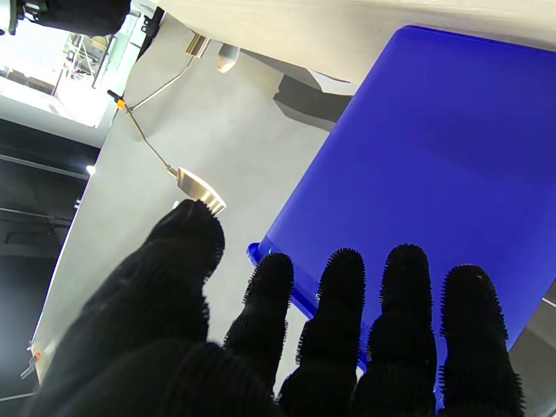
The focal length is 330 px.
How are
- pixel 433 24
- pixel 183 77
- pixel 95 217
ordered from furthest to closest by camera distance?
pixel 95 217 → pixel 183 77 → pixel 433 24

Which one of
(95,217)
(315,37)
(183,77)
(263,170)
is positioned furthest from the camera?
(95,217)

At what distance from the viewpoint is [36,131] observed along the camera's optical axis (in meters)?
5.516

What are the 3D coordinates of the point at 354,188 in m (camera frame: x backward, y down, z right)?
(-0.275, -0.016, 0.064)

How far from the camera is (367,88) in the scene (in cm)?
28.8

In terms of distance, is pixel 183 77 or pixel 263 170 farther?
pixel 183 77

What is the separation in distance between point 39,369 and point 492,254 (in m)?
1.433

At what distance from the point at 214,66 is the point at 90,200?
1.834ft

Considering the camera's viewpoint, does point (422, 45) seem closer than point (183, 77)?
Yes

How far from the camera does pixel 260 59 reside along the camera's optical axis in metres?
0.806

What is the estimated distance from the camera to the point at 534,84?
0.210 meters

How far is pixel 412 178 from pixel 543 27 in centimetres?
11.8

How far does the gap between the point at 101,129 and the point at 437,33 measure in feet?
21.190

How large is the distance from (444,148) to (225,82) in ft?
2.429

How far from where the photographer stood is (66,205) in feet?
16.268

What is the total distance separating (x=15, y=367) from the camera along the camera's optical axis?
102.24 inches

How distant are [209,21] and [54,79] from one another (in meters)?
5.571

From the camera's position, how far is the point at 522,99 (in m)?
0.213

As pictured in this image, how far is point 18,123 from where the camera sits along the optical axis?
5.339 meters

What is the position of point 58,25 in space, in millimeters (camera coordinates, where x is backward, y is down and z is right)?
(-406, -211, -253)

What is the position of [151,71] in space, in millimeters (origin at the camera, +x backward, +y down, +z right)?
(-958, -377, -348)

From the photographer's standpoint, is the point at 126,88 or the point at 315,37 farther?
the point at 126,88

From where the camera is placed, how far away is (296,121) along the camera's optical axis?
772mm
